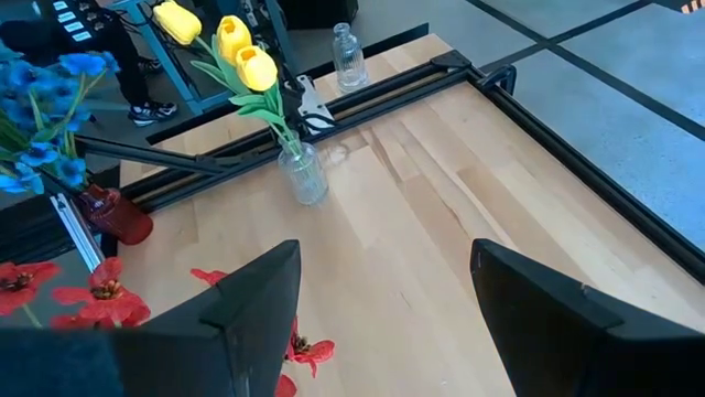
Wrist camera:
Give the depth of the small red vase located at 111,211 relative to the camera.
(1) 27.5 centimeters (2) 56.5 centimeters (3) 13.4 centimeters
2
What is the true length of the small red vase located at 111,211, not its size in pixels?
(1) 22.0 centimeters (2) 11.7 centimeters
2
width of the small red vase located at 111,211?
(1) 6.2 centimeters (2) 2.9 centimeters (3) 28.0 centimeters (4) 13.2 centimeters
1
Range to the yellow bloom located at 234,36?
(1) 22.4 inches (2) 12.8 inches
2
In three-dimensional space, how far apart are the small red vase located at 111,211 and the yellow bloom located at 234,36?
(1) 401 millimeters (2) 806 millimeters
1
